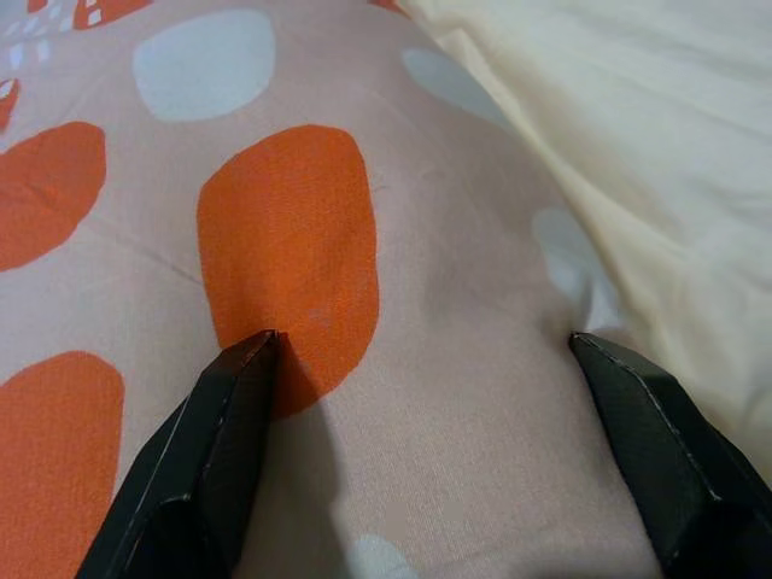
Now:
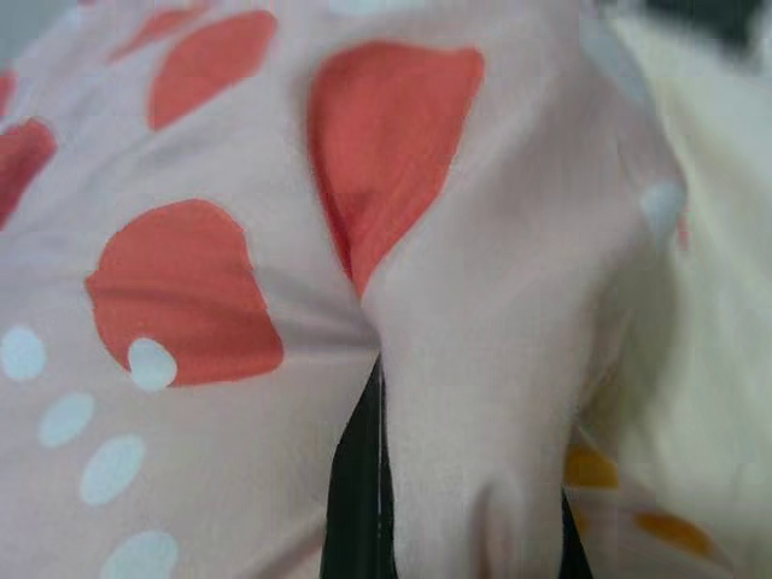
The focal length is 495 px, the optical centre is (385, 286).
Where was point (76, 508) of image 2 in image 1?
out of view
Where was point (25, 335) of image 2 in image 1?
out of view
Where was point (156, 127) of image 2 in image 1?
out of view
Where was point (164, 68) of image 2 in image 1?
out of view
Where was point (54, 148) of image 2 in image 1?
out of view
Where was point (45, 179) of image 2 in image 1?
out of view
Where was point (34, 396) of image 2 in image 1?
out of view
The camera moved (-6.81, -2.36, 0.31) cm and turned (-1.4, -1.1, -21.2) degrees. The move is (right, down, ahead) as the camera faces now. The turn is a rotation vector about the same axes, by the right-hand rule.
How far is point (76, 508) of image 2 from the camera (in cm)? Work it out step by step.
Same point in image 1: out of view, so can't triangulate
Depth by eye ~ 9.2 cm
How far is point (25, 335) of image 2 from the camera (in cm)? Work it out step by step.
Same point in image 1: out of view, so can't triangulate
Depth by eye ~ 11.5 cm
